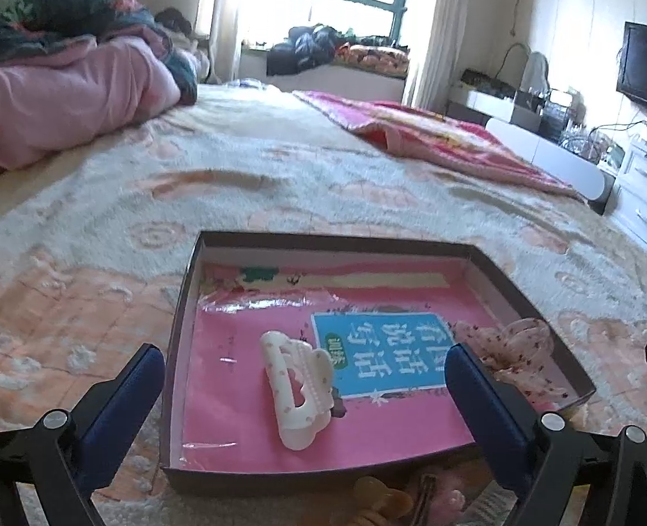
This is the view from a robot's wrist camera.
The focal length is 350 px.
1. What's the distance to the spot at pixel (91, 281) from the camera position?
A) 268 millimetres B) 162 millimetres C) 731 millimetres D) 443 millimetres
A)
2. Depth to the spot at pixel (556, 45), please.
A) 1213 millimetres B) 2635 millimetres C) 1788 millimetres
C)
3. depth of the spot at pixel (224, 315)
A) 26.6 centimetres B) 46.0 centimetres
A)
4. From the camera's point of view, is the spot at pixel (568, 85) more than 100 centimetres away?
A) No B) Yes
B)
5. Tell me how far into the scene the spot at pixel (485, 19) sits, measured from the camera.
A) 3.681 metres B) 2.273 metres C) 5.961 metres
B)
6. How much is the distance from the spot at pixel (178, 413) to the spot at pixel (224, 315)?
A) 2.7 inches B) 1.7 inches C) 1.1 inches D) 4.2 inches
D)
